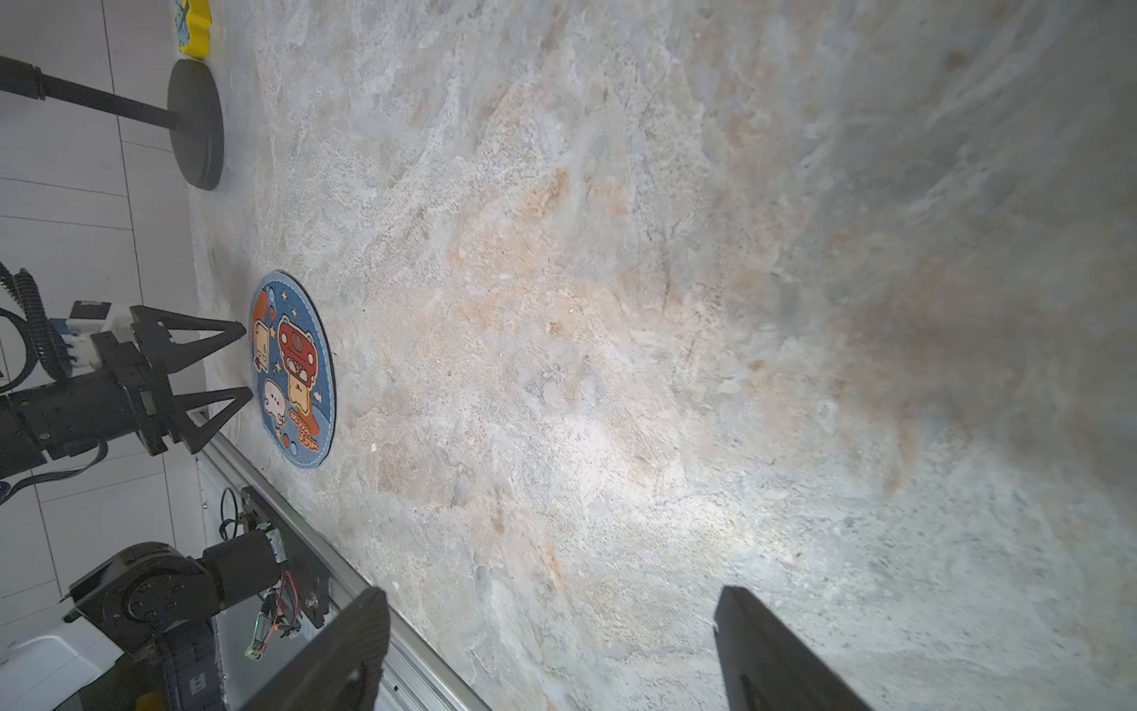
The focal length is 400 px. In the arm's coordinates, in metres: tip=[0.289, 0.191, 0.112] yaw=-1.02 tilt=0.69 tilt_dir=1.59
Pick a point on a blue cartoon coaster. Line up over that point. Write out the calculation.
Blue cartoon coaster: pixel (294, 378)
Spot straight below the gripper: (687, 469)
Gap right in the image ≈ -0.388 m
Gap up in the image ≈ 0.000 m
Image right, in the arm's axes = (cos(yaw), sin(yaw)) = (cos(-1.02), sin(-1.02)) = (0.523, -0.852)
Image up, in the arm's axes = (-sin(yaw), cos(yaw)) = (0.852, 0.523)
Move = gap right · image right + gap up · image up = -0.388 · (0.523, -0.852) + 0.000 · (0.852, 0.523) = (-0.203, 0.331) m
Target = tip + move = (0.289, 0.191) + (-0.203, 0.331) = (0.086, 0.522) m
Distance to move = √((-0.203)² + 0.331²) = 0.388 m
Lined up to begin with (within 0.02 m)? 0.388 ≥ 0.02, so no
